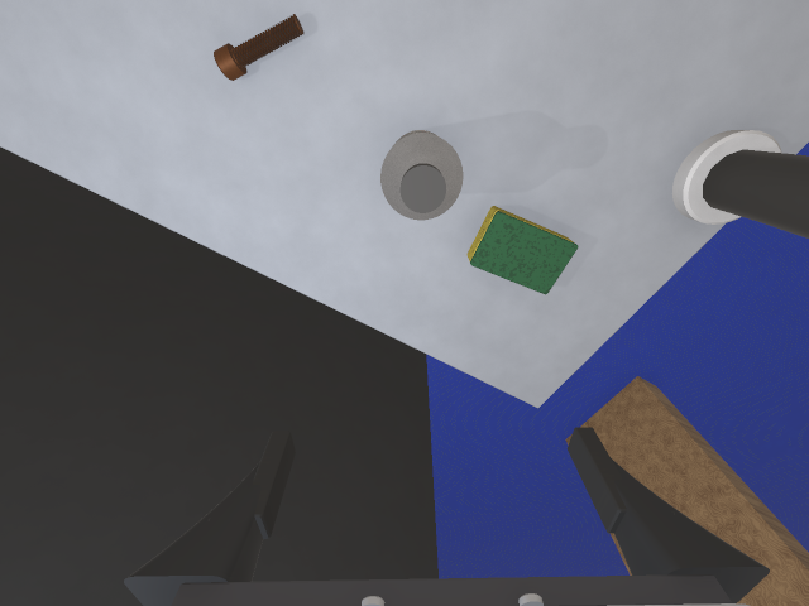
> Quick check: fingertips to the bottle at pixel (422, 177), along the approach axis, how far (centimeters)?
15.1cm
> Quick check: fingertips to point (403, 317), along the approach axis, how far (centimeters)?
30.0cm
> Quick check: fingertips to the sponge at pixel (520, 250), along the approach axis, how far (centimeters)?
26.8cm
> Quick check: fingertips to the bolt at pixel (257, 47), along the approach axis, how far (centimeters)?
29.8cm
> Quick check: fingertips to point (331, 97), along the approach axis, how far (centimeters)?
31.3cm
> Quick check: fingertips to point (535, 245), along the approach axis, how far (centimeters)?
26.8cm
